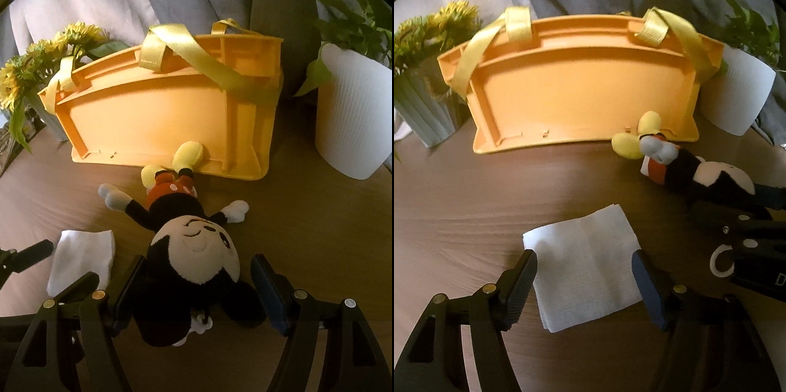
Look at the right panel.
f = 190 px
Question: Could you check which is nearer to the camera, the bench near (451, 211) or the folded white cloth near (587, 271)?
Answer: The folded white cloth sits closer.

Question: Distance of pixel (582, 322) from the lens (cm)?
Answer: About 10.0cm.

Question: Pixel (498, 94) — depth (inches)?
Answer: It's roughly 6.0in from the lens.

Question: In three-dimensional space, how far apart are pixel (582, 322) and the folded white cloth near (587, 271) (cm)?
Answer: It's about 3.6cm.

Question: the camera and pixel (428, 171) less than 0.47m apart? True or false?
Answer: True.

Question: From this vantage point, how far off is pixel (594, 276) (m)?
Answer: 0.118m from the camera.

